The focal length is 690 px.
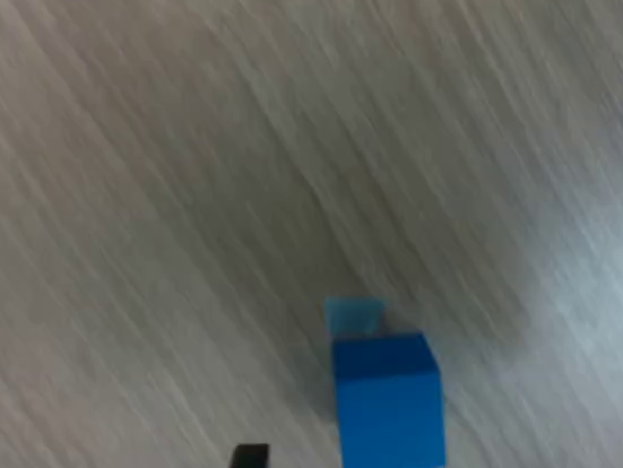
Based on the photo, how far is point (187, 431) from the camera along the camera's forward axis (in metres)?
0.19

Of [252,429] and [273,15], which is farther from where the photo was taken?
[252,429]

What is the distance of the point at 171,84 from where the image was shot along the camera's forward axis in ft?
0.57

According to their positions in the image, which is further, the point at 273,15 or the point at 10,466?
the point at 10,466

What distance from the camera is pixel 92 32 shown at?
170mm

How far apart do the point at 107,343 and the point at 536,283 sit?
0.12m

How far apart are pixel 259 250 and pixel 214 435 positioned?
2.15 inches

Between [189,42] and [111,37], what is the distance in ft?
0.06

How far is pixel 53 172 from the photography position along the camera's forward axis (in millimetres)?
177

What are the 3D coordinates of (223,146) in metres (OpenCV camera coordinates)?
(-0.023, -0.022, 0.176)

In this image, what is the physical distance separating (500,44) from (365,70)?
3.4 cm

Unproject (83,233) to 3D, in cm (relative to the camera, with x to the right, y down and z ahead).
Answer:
(-5.9, 0.0, 18.1)

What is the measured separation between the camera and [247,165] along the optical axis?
177 mm

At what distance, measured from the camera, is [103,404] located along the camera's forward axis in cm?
19.2

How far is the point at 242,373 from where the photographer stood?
7.49 inches

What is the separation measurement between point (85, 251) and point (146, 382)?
0.129ft

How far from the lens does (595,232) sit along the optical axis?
183mm

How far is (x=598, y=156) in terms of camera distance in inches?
7.02

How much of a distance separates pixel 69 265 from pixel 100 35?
0.194ft

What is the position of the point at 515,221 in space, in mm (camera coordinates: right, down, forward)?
(54, -3, 182)

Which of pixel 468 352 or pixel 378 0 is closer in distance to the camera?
pixel 378 0
